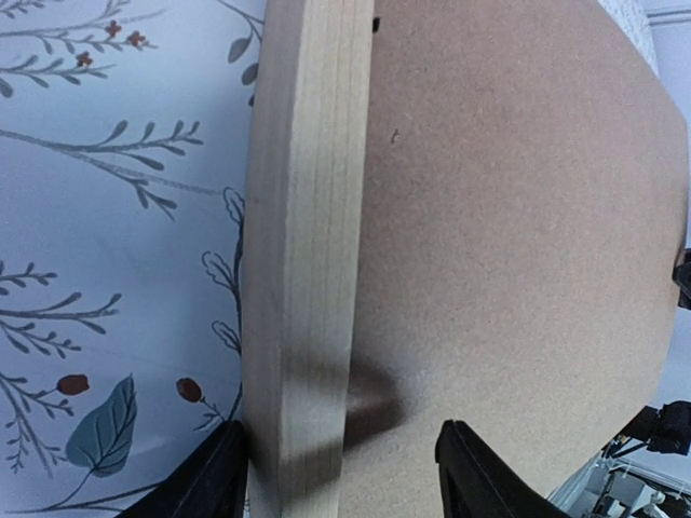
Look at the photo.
(1) Where along the depth axis is the point at column 75, row 325, counting from the camera, in mm?
Solution: ~69 mm.
(2) Who's farther from the camera here, the point at column 200, row 123 or the point at column 499, row 139?
Solution: The point at column 499, row 139.
(3) please estimate depth for the point at column 82, row 403
Give it in mm.
Solution: ~70 mm.
(4) What distance separates the point at column 594, row 313 from the camera, in mm?
Solution: ~172 mm.
